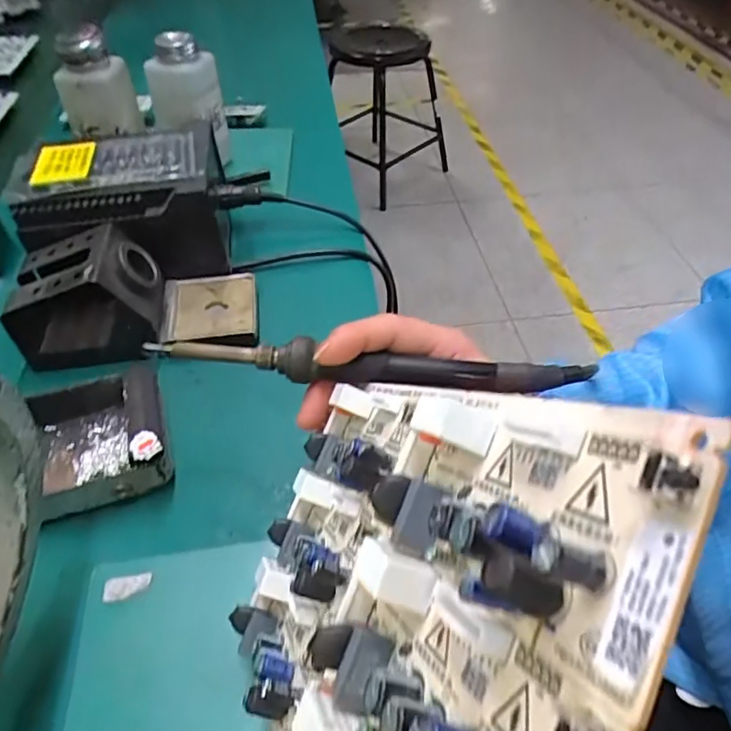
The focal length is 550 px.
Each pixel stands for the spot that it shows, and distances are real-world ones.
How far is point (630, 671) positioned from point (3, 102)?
0.828 meters

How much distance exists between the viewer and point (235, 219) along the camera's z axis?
0.501m

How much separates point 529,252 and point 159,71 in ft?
4.593

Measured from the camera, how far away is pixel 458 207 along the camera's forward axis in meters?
1.871

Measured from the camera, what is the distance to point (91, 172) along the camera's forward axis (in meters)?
0.409

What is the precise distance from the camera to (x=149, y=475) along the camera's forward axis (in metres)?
0.317

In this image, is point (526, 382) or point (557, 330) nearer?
point (526, 382)

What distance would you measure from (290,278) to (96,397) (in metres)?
0.190

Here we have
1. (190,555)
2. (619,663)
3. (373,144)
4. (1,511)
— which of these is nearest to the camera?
(619,663)

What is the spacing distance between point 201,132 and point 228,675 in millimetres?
382

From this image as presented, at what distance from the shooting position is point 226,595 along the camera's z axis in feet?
0.941

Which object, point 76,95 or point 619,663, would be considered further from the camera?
point 76,95

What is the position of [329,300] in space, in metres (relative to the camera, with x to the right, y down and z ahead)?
(-0.033, -0.059, 0.500)

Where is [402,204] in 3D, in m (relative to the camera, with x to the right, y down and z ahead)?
(0.125, -0.550, 1.875)

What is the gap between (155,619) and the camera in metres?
0.276

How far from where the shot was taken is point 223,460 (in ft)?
1.125

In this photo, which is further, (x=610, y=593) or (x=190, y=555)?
(x=190, y=555)

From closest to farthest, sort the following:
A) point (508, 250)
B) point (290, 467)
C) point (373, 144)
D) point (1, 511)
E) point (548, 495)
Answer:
point (548, 495)
point (1, 511)
point (290, 467)
point (508, 250)
point (373, 144)

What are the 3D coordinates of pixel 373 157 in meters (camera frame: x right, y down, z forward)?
(0.032, -0.851, 2.256)

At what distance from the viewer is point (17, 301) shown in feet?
1.187

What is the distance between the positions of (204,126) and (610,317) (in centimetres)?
130.0

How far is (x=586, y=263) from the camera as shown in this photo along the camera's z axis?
5.403 ft

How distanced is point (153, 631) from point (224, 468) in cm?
9.7
